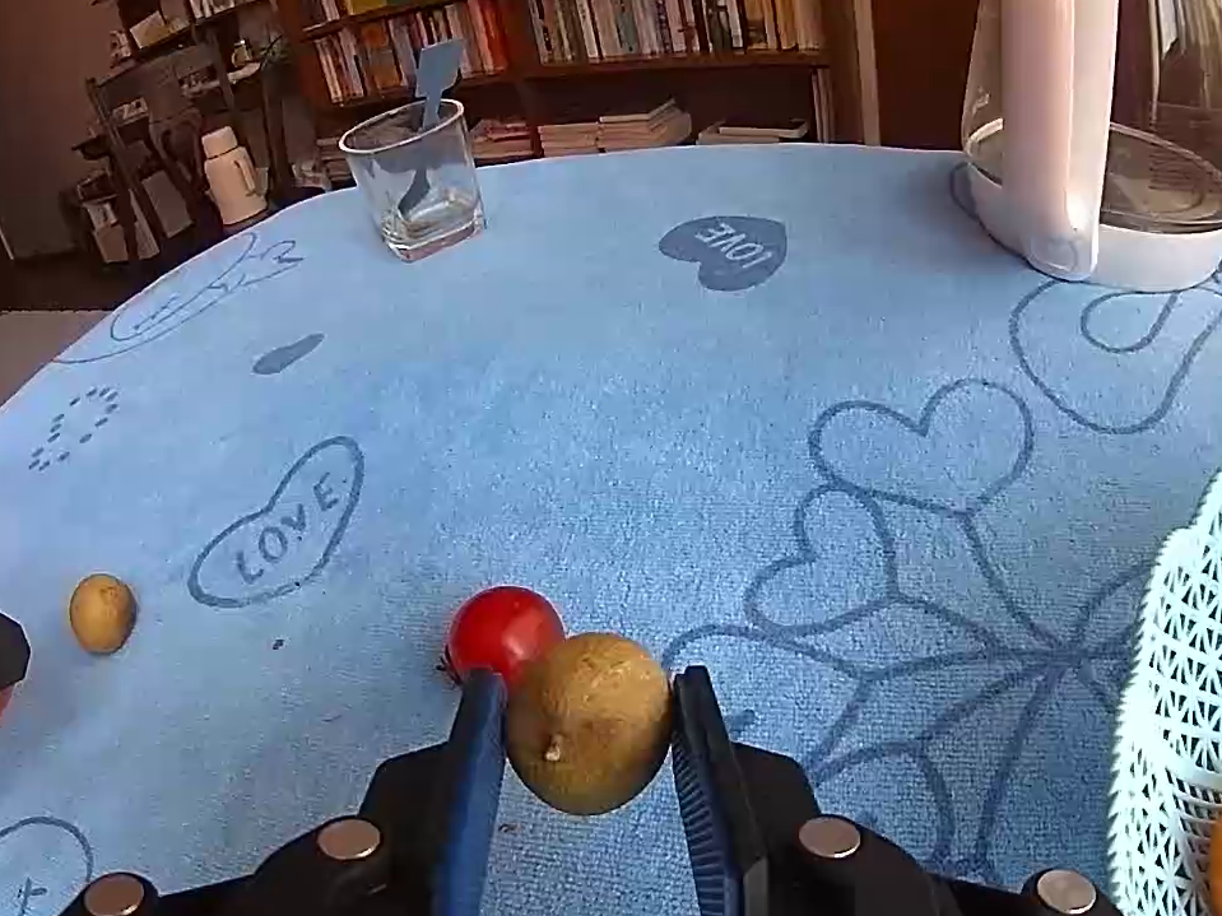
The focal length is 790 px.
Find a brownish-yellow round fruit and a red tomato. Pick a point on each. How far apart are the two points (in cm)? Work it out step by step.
Brownish-yellow round fruit: pixel (590, 722), depth: about 11.2 cm
Red tomato: pixel (505, 633), depth: about 18.8 cm
Offset in the image plane: about 2.0 cm
Depth offset = 18.8 - 11.2 = 7.6 cm
Straight-line distance = sqrt(offset in the image plane^2 + depth offset^2) = sqrt(2.0^2 + 7.6^2) = 7.9 cm
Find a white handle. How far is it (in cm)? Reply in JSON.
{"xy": [1100, 70], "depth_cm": 22.2}
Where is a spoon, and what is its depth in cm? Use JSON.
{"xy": [418, 191], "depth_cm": 40.9}
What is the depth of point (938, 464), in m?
0.225
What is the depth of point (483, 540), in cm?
24.5
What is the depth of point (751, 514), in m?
0.229
